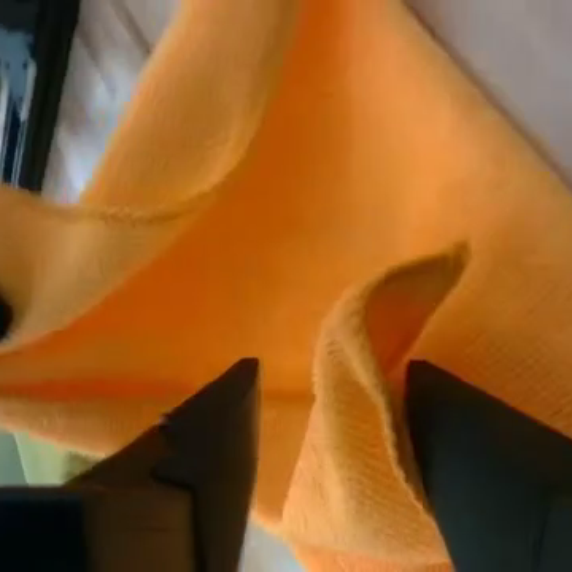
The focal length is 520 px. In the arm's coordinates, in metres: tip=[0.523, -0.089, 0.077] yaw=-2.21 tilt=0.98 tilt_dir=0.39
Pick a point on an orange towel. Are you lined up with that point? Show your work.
Orange towel: at (366, 396)
Going straight down, the gripper lands at: (334, 381)
Gap right in the picture ≈ 0.007 m
Gap up in the picture ≈ -0.002 m
Picture right, in the arm's axes = (cos(yaw), sin(yaw)) = (cos(-2.21), sin(-2.21)) = (-0.597, -0.803)
Picture up, in the arm's axes = (-sin(yaw), cos(yaw)) = (0.803, -0.597)
Move = gap right × picture right + gap up × picture up = 0.007 × (-0.597, -0.803) + (-0.002) × (0.803, -0.597) = (-0.006, -0.004) m
New position = tip + move = (0.523, -0.089) + (-0.006, -0.004) = (0.517, -0.093) m
Length of the move = √((-0.006)² + (-0.004)²) = 0.007 m
Lined up (within 0.02 m)? 0.007 < 0.02, so yes
